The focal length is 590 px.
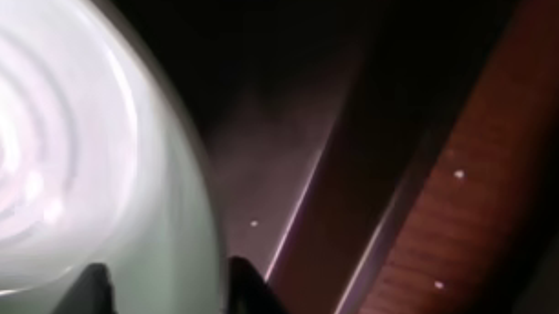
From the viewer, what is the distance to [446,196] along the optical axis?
0.138 m

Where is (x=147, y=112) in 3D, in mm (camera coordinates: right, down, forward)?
(-26, -9, 112)

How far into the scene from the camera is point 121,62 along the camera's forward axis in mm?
109

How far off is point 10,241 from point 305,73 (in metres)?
0.071

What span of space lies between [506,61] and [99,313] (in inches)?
3.58

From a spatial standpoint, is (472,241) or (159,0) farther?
(472,241)

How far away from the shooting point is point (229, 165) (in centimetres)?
13.0

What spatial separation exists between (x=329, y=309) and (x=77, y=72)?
3.26 inches

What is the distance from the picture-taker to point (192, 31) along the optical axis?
11.5 cm

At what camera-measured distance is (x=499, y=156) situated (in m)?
0.135

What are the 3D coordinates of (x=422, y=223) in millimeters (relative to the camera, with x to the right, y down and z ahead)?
(30, 14, 141)

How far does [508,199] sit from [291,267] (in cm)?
4.8

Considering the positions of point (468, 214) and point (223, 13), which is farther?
point (468, 214)

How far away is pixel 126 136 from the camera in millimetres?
112

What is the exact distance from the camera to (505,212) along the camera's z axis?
0.141 meters

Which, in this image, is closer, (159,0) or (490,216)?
(159,0)

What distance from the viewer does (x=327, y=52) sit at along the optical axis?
0.120 meters

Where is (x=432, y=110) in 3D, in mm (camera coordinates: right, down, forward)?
(30, -10, 128)

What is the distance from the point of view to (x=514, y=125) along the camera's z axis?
13.2 centimetres

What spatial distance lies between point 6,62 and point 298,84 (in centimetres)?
5.8

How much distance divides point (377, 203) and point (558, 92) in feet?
0.136
